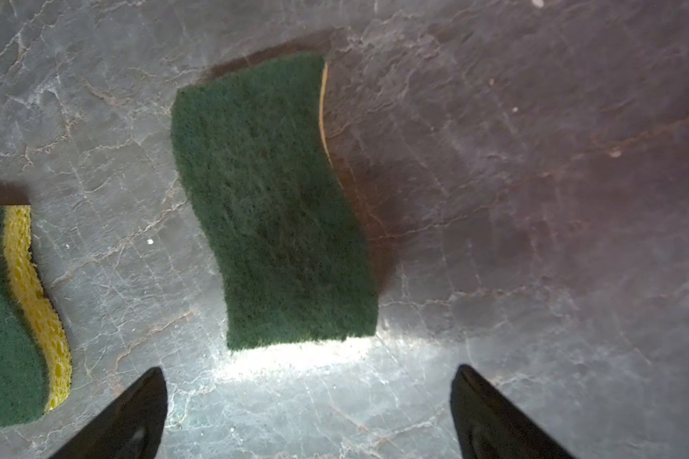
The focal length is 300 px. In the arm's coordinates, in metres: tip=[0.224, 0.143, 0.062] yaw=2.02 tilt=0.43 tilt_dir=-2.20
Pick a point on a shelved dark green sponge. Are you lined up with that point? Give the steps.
Shelved dark green sponge: at (278, 220)
Going straight down, the gripper lands at: (322, 341)
Gap right in the picture ≈ -0.019 m
Gap up in the picture ≈ 0.047 m
Picture right, in the arm's axes = (cos(yaw), sin(yaw)) = (cos(2.02), sin(2.02)) = (-0.434, 0.901)
Picture up, in the arm's axes = (-sin(yaw), cos(yaw)) = (-0.901, -0.434)
Move = gap right * picture right + gap up * picture up = -0.019 * (-0.434, 0.901) + 0.047 * (-0.901, -0.434) = (-0.034, -0.038) m
Target = tip + move = (0.224, 0.143) + (-0.034, -0.038) = (0.190, 0.105) m
Length of the move = sqrt((-0.034)^2 + (-0.038)^2) = 0.051 m
Lined up (within 0.02 m)? 0.051 >= 0.02, so no
